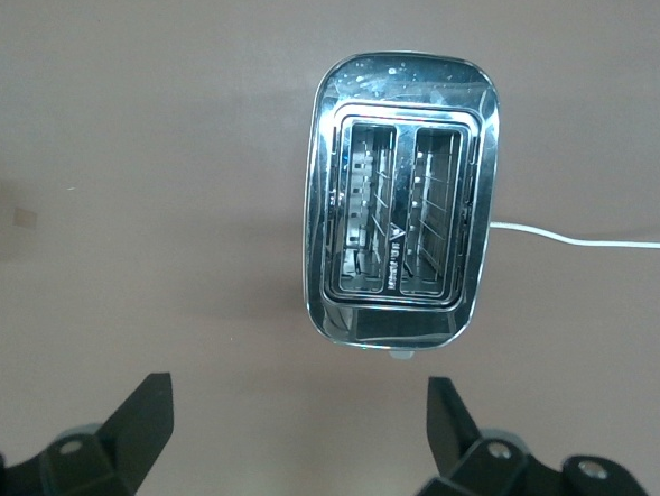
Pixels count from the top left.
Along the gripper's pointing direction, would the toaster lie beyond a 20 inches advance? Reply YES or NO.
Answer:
NO
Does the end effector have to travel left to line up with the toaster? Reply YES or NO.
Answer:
NO
